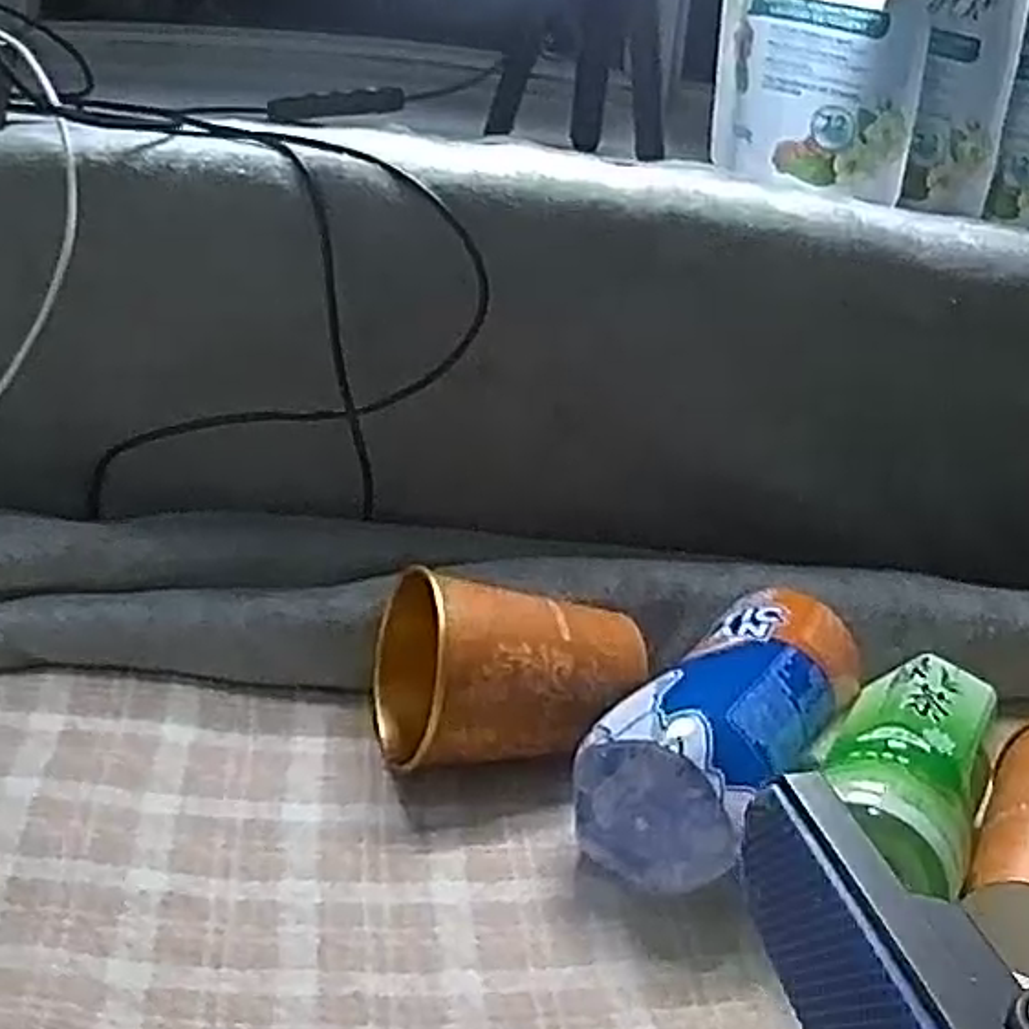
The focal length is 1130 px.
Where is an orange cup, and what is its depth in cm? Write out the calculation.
Pixel: (480, 674)
Edge pixels: (490, 762), (527, 594)
Apparent span = √((527 - 490)² + (762 - 594)²) = 172 px
Actual span ≈ 5.9 cm
Distance from the camera = focal length · actual span / apparent span = 1130 · 5.9 / 172 = 38.8 cm
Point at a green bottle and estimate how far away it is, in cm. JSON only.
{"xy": [898, 757], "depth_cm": 31.5}
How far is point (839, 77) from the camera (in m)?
0.50
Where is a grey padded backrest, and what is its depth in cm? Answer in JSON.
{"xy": [705, 361], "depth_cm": 43.3}
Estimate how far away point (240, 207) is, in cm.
40.6
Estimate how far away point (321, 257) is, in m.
0.41
